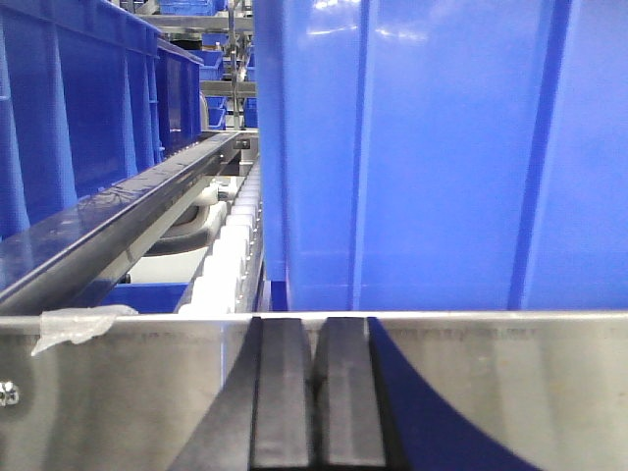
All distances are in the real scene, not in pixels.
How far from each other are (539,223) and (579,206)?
1.8cm

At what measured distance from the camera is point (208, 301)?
9.12 inches

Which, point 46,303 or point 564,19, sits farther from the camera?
point 46,303

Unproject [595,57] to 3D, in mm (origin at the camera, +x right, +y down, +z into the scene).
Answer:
(103, -60, 178)

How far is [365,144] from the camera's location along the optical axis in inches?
7.40

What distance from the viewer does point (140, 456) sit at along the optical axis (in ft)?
0.62

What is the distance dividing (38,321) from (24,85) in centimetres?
17.4

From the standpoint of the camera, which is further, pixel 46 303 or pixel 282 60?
pixel 46 303

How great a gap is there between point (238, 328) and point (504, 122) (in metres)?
0.13

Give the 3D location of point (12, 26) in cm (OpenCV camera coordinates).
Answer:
(-17.1, -11.1, 27.7)

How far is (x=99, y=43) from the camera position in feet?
1.31

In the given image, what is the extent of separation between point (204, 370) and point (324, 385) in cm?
11.3

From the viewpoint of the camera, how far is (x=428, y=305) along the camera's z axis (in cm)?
21.0

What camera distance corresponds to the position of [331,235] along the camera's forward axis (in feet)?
0.67

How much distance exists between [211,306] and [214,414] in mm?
151

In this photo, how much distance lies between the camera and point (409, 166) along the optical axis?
0.625 feet

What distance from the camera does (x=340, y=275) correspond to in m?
0.21

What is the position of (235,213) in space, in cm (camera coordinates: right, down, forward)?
(-6.4, -0.6, 39.5)

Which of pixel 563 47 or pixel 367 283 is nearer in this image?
pixel 563 47

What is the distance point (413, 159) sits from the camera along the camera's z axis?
189 mm

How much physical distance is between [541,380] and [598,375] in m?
0.02
